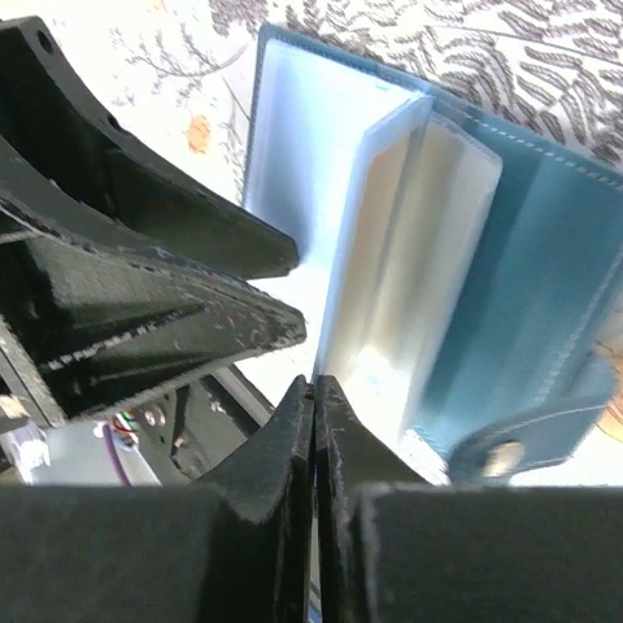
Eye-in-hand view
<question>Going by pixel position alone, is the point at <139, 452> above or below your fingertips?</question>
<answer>below</answer>
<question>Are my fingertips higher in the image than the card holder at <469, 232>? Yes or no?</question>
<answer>no</answer>
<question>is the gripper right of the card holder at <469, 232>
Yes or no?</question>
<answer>no</answer>
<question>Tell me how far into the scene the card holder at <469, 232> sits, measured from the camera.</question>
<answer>16.5 cm</answer>
